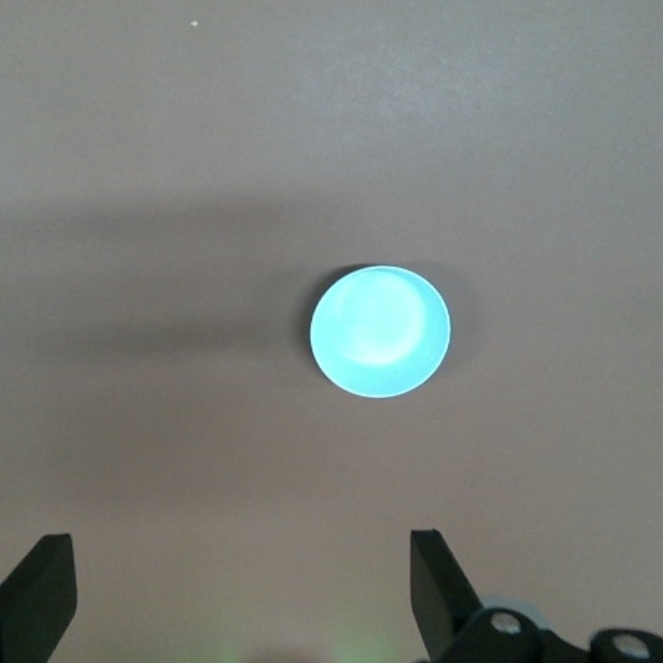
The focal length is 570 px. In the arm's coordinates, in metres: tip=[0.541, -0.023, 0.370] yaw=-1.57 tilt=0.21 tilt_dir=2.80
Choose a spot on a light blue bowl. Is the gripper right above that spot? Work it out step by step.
Light blue bowl: pixel (380, 327)
Where the gripper would land: (292, 272)
Offset right in the picture ≈ 0.083 m
Offset up in the picture ≈ -0.053 m
Picture right, in the arm's axes = (cos(yaw), sin(yaw)) = (cos(-1.57), sin(-1.57)) = (0.001, -1.000)
Picture up, in the arm's axes = (-sin(yaw), cos(yaw)) = (1.000, 0.001)
Move = offset right × picture right + offset up × picture up = 0.083 × (0.001, -1.000) + (-0.053) × (1.000, 0.001) = (-0.053, -0.083) m
Goal = tip + move = (0.541, -0.023) + (-0.053, -0.083) = (0.488, -0.106) m
Length of the move = √((-0.053)² + (-0.083)²) = 0.098 m
Lined up (within 0.02 m)? 0.098 ≥ 0.02, so no
